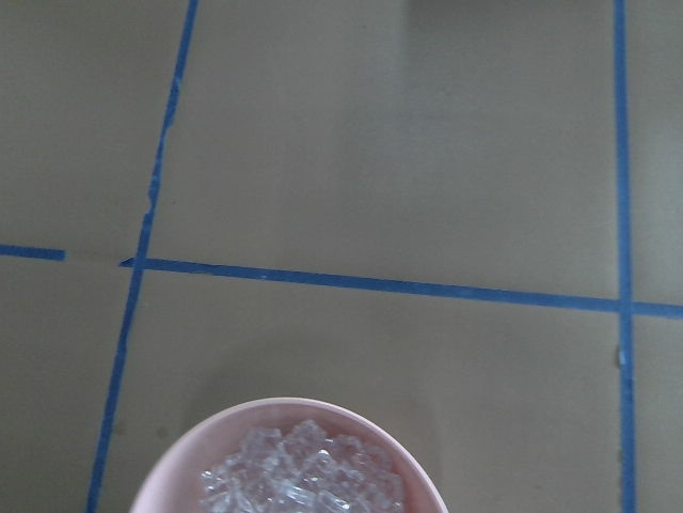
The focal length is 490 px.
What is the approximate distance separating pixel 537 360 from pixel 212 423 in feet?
0.756

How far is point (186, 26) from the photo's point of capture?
18.16 inches

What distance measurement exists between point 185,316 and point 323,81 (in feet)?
0.758

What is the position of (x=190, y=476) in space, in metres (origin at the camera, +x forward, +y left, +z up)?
(0.332, 0.103, -0.149)

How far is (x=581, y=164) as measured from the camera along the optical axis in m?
0.389

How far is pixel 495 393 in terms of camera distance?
35.2 centimetres

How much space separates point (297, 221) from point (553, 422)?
9.45 inches

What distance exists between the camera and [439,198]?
39.4 cm

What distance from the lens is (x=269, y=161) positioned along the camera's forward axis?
0.416 m

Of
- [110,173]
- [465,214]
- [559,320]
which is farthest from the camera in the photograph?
[110,173]

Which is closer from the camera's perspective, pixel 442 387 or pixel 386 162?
pixel 442 387

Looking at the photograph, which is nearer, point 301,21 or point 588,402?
point 588,402

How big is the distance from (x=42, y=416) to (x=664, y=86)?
22.00 inches

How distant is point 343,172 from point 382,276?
93mm

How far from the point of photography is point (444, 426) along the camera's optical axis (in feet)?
1.147

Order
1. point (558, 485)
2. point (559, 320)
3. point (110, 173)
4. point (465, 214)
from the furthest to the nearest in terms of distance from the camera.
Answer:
point (110, 173) > point (465, 214) > point (559, 320) > point (558, 485)

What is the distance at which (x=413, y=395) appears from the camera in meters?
0.357

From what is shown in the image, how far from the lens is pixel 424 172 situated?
0.401m

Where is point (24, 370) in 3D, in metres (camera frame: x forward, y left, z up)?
(0.391, 0.253, -0.092)

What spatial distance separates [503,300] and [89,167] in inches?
14.39

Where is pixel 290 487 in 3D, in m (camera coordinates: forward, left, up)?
(0.311, 0.033, -0.147)

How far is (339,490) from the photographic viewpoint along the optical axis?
0.307 metres

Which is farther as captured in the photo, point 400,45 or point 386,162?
point 400,45
